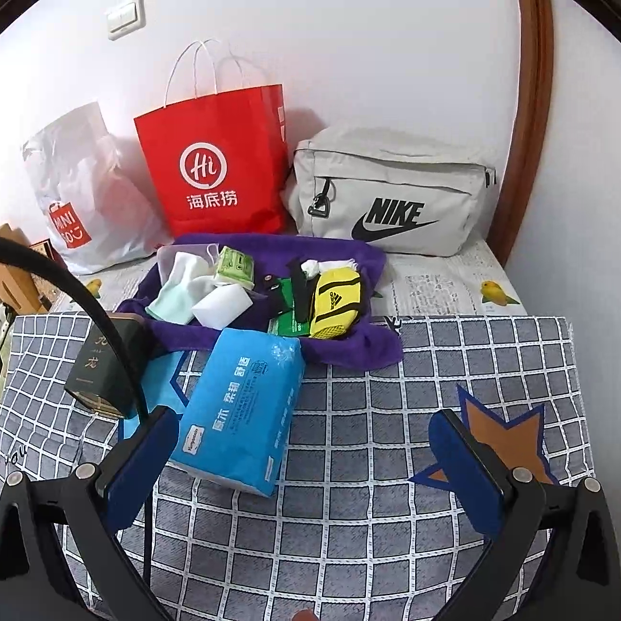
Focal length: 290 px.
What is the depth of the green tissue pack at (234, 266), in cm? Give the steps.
True span ≈ 5.6 cm
Opposite edges: (217, 261), (254, 273)
Apparent span = √((254 - 217)² + (273 - 261)²) = 39 px
Depth = focal length × true span / apparent span = 290 × 5.6 / 39 = 41.6 cm
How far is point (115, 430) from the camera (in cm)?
28.7
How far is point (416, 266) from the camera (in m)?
0.448
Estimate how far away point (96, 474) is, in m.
0.060
